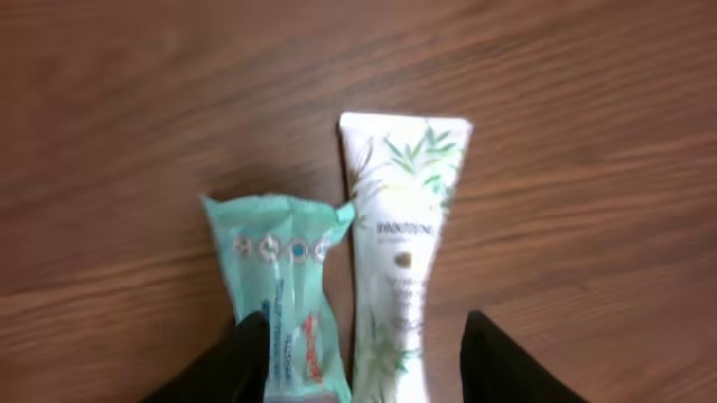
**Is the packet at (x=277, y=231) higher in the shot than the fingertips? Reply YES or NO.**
YES.

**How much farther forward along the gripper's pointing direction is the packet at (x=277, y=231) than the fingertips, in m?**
0.096 metres.

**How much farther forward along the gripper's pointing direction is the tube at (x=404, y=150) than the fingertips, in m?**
0.131 metres.

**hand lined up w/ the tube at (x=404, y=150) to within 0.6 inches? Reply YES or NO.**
NO.

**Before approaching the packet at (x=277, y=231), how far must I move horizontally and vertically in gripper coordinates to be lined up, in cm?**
Left 4.3 centimetres, down 2.6 centimetres.

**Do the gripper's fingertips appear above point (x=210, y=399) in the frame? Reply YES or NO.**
YES.

